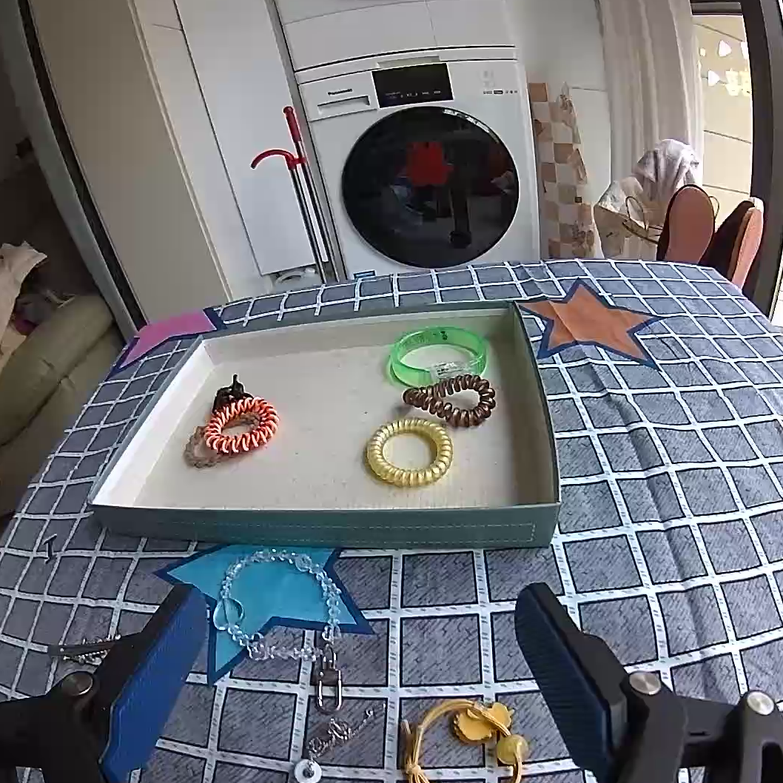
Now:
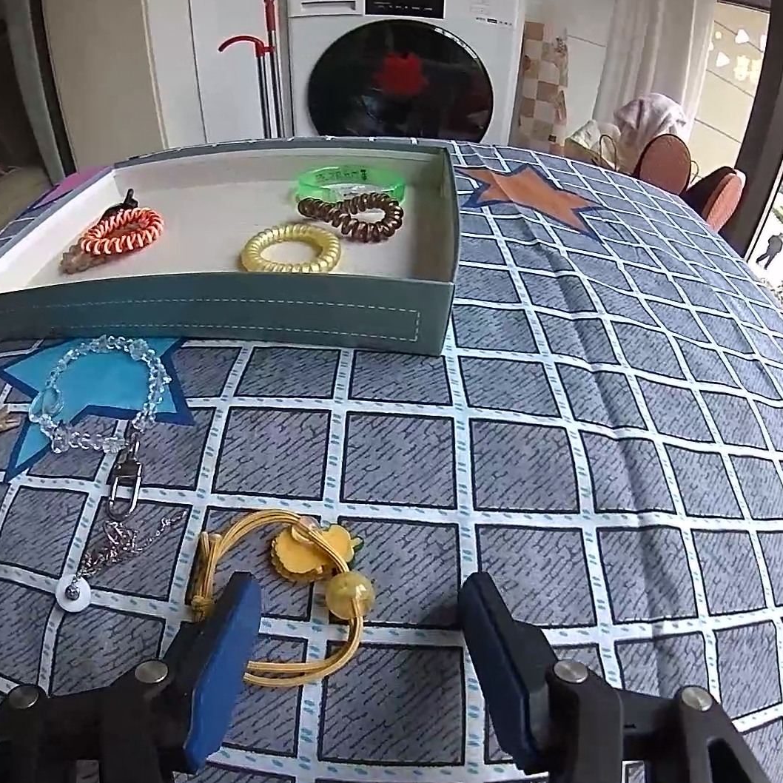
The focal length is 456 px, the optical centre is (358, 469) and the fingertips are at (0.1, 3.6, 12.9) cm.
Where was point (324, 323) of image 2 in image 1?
[460, 537]
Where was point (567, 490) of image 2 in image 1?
[649, 645]
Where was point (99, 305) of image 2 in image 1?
[256, 526]
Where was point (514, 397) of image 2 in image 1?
[608, 575]
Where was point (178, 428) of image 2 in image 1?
[361, 637]
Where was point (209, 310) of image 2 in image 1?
[364, 533]
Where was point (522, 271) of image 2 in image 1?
[600, 434]
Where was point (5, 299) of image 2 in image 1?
[155, 513]
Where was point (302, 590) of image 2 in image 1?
[477, 748]
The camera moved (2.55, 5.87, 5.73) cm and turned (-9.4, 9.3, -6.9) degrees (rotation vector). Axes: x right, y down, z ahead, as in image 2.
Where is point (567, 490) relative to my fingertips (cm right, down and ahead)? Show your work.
Same point in image 1: (649, 645)
Lens distortion: too large to triangulate
Depth by eye ≈ 14.5 cm
Right of the camera ≈ 7.2 cm
Down from the camera ≈ 0.7 cm
Offset = (right, down, depth) - fingertips = (7.2, 0.7, 14.5) - (0.1, 3.6, 12.9) = (7.1, -2.9, 1.6) cm
Would closing now pinch that exact spot? no
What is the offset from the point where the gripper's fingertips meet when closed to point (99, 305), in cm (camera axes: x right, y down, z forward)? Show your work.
Same point in image 1: (256, 526)
Lens distortion: too large to triangulate
Depth by eye ≈ 17.4 cm
Right of the camera ≈ -11.8 cm
Down from the camera ≈ -7.5 cm
Offset = (right, down, depth) - fingertips = (-11.8, -7.5, 17.4) - (0.1, 3.6, 12.9) = (-11.9, -11.1, 4.5) cm
Would closing now pinch that exact spot? no
